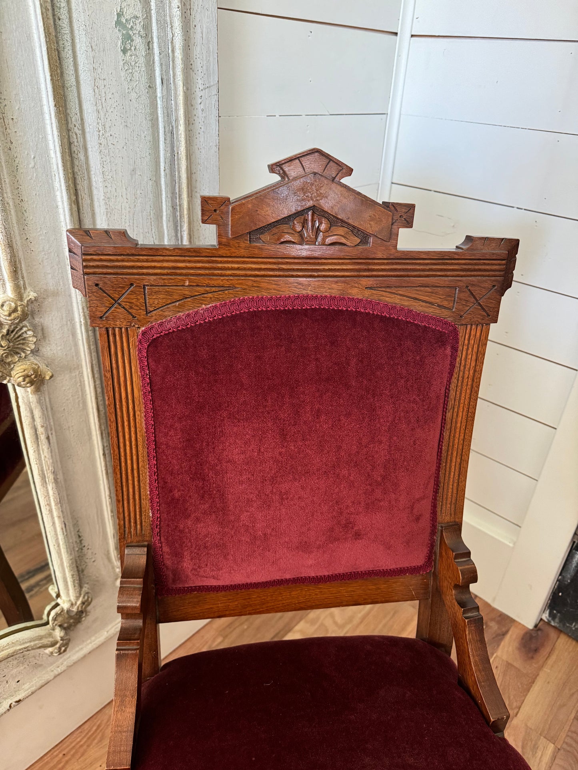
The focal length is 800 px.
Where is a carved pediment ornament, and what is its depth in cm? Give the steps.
Position in the image: (310, 231)
Edge pixels: (261, 233), (361, 239)
Apparent span = √((361 - 261)² + (239 - 233)²) = 100 px
Real span ≈ 9.3 cm
Distance from the camera = focal length × real span / apparent span = 800 × 9.3 / 100 = 74.4 cm
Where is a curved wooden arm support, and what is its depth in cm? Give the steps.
Position in the image: (468, 627)
Edge pixels: (445, 527), (495, 732)
Apparent span = √((495 - 445)² + (732 - 527)²) = 211 px
Real span ≈ 21.6 cm
Distance from the camera = focal length × real span / apparent span = 800 × 21.6 / 211 = 81.9 cm
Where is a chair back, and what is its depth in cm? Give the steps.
Position in the image: (292, 395)
Edge pixels: (250, 611), (331, 156)
Apparent span = √((331 - 250)² + (611 - 156)²) = 462 px
Real span ≈ 45.1 cm
Distance from the camera = focal length × real span / apparent span = 800 × 45.1 / 462 = 78.1 cm
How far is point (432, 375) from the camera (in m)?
0.798
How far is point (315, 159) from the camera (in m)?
0.720
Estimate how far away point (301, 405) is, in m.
0.782
